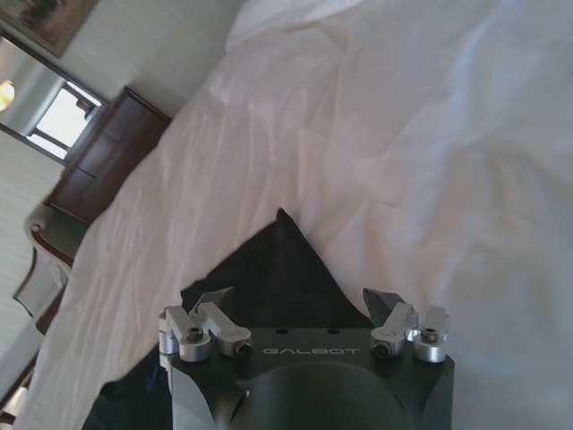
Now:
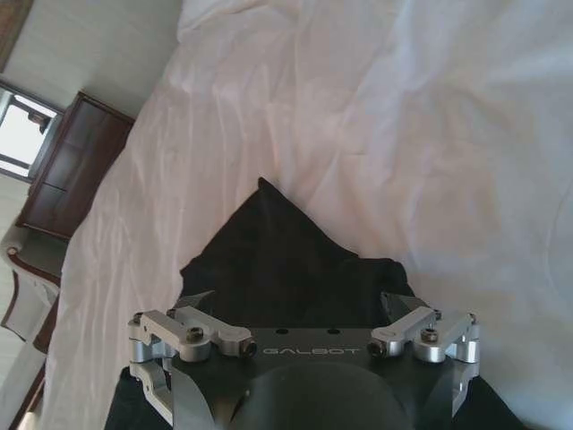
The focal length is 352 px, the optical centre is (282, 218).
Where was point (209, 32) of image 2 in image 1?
[255, 47]
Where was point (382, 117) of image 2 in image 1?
[423, 169]
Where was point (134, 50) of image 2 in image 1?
[184, 54]
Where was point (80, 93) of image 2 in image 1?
[126, 87]
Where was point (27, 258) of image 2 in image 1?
[48, 237]
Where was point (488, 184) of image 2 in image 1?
[544, 275]
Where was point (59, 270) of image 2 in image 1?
[73, 256]
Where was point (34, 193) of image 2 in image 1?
[66, 176]
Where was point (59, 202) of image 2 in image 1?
[88, 187]
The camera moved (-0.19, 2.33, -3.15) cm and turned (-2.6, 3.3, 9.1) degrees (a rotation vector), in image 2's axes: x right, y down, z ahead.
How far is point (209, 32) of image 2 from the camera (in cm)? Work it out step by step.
Match in image 1: (255, 47)
Lens distortion: small
Corrected for the turn = (255, 47) rotated by (2.6, -3.3, -9.1) degrees = (205, 34)
Disparity in x = 205 - 209 = -4 px, too small to triangulate
Estimated depth ≈ 95.9 cm
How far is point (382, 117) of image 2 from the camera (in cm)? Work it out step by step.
Match in image 1: (423, 169)
Lens distortion: small
Corrected for the turn = (423, 169) rotated by (2.6, -3.3, -9.1) degrees = (391, 134)
Disparity in y = 134 - 117 = 17 px
Pixels from centre = 134 - 218 = -84 px
Depth = (focal length · move down - pixels from centre · move ahead) / disparity = (352 · 2.33 - (-84) · (-3.15)) / 17 = (820.16 - 264.6) / 17 = 555.56 / 17 = 32.7 cm
